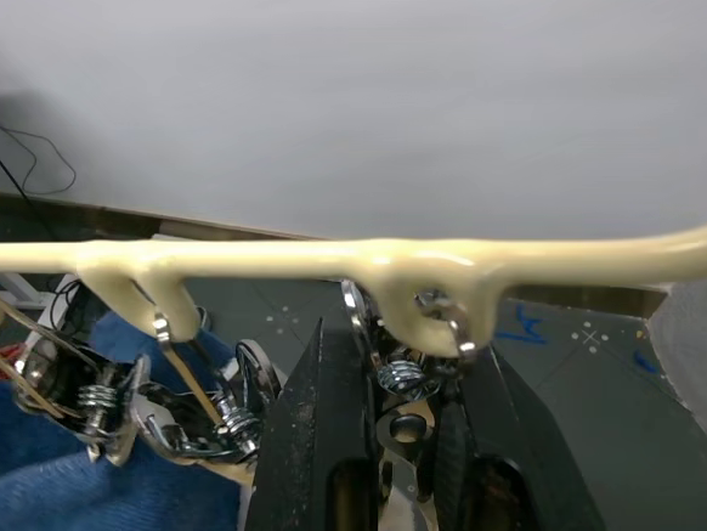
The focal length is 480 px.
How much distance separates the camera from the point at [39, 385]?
approximately 100 mm
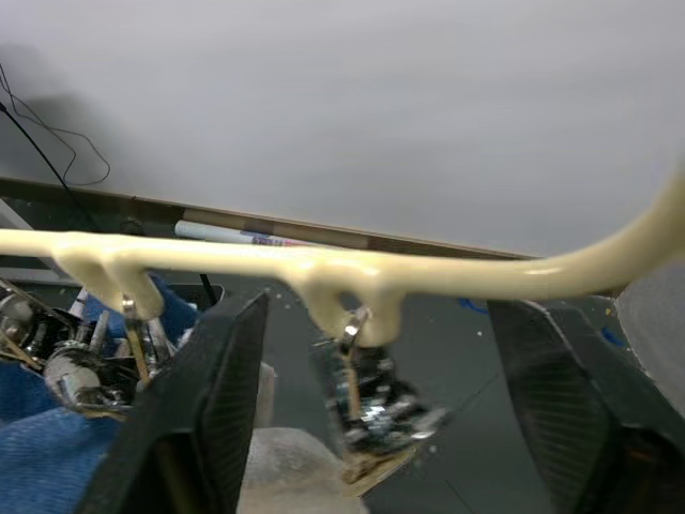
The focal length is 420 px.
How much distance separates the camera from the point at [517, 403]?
approximately 86 mm
